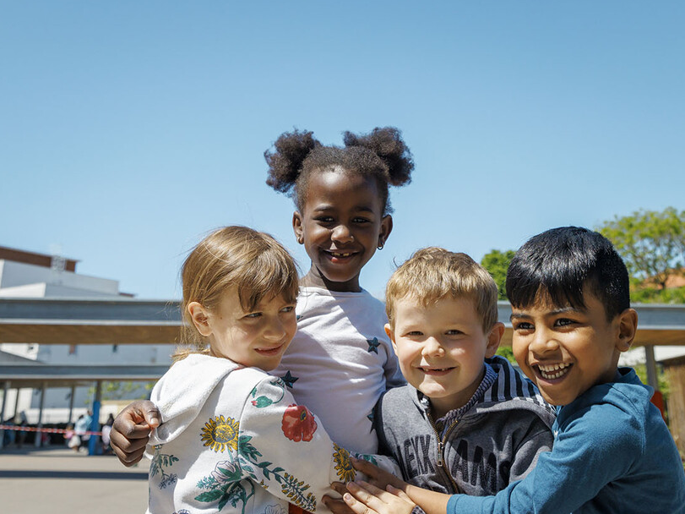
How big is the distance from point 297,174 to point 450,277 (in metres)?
1.30

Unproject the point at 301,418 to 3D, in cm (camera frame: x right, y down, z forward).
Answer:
(-10, 41, 180)

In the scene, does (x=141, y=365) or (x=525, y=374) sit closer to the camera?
(x=525, y=374)

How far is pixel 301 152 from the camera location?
3.04m

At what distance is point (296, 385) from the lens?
216cm

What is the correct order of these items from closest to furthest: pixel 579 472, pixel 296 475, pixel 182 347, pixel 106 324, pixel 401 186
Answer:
pixel 579 472 → pixel 296 475 → pixel 182 347 → pixel 401 186 → pixel 106 324

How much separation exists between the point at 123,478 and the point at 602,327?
1735cm

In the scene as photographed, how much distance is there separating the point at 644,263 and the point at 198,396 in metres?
36.9

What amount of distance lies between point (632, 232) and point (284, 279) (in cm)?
3670

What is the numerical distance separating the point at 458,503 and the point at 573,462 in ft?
1.13

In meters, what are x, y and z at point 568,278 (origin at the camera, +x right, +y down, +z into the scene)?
(0.54, 0.05, 1.64)

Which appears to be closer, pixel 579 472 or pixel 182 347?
pixel 579 472

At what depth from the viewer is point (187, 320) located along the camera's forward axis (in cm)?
214

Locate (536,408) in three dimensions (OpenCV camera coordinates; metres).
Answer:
(0.50, 0.39, 1.79)

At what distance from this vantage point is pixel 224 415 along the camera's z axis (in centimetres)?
184

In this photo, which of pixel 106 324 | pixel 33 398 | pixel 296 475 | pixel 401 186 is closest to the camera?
pixel 296 475

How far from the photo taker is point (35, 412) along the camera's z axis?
55843mm

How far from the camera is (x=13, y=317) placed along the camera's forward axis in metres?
15.0

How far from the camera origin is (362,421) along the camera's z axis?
209cm

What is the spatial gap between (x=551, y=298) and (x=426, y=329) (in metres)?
0.38

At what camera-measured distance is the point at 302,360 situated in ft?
7.22

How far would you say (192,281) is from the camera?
2078 mm

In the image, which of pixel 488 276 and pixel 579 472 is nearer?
pixel 579 472
